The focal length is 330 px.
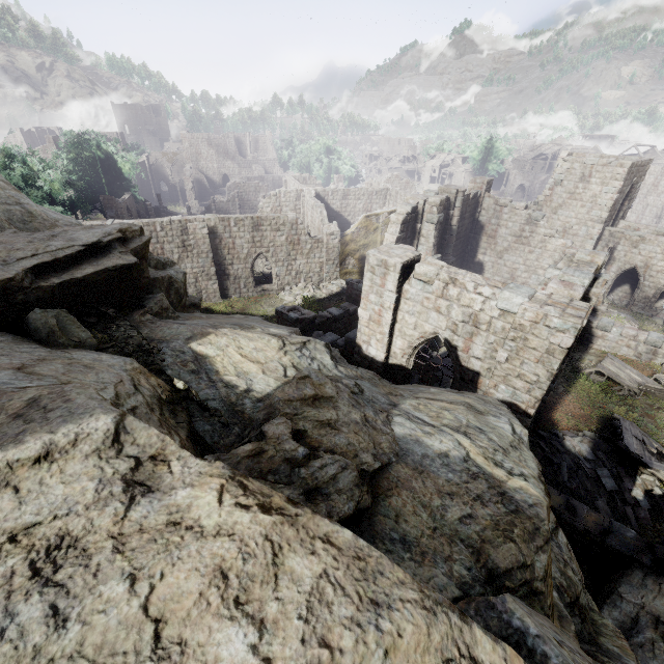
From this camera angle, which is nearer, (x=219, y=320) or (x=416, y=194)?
(x=219, y=320)

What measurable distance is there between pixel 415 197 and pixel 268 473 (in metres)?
19.1

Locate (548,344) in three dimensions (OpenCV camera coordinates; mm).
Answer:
(5187, 311, 7961)

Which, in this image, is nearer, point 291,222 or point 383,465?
point 383,465

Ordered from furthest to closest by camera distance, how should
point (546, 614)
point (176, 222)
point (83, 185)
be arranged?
1. point (83, 185)
2. point (176, 222)
3. point (546, 614)

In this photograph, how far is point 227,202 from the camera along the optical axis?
50.4 meters

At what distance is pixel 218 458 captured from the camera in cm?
353

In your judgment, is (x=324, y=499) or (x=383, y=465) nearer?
(x=324, y=499)

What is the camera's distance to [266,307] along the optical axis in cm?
2594

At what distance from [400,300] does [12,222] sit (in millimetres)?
10706

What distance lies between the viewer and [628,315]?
23141 mm

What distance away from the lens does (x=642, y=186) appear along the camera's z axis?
46750mm

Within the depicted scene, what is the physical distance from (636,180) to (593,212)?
14.5ft

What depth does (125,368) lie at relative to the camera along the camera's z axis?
499cm

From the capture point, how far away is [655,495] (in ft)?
36.7

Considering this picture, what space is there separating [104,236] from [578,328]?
1128 centimetres

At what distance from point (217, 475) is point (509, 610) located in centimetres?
242

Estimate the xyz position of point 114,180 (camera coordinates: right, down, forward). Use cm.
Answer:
(-2709, -1894, 4138)

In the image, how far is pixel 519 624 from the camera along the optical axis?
2449 mm

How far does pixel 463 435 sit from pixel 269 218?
23.4m

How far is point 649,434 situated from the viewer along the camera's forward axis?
14.1 metres

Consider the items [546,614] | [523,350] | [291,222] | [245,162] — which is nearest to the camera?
[546,614]

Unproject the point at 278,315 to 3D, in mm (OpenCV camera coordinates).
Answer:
(-2481, -747, 15414)
